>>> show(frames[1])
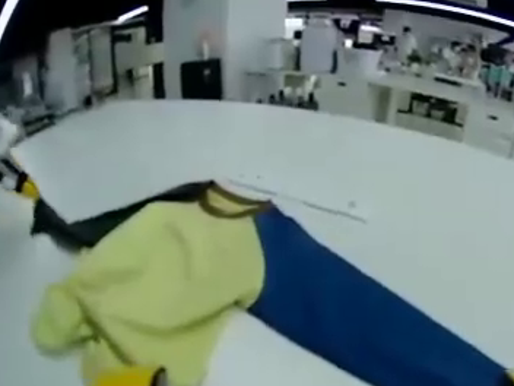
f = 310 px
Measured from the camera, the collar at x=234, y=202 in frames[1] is 53 cm away.
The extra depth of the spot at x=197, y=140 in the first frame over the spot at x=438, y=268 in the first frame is 52 cm.
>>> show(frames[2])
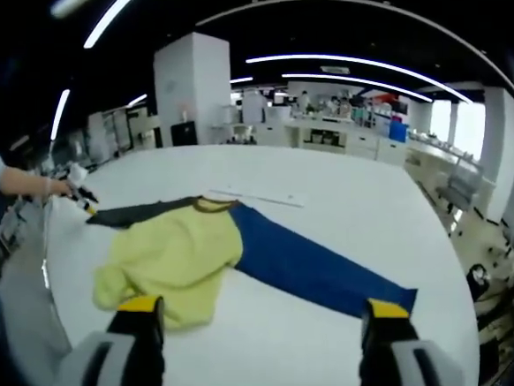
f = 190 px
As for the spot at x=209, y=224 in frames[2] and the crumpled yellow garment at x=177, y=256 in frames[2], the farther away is the spot at x=209, y=224 in frames[2].
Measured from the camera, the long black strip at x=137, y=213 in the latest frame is 48 cm away.
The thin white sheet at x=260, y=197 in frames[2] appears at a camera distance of 52 cm.
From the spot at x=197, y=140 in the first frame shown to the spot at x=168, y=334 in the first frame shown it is 66 cm.
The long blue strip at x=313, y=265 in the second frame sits 29 cm from the camera.
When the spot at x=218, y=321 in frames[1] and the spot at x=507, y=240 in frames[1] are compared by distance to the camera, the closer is the spot at x=218, y=321 in frames[1].
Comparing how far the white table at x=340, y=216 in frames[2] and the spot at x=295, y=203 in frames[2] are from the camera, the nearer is the white table at x=340, y=216 in frames[2].
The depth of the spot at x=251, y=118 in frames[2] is 246 cm.
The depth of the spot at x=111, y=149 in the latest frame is 444 cm.
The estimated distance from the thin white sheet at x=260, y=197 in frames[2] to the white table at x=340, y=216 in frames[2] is 22 cm.
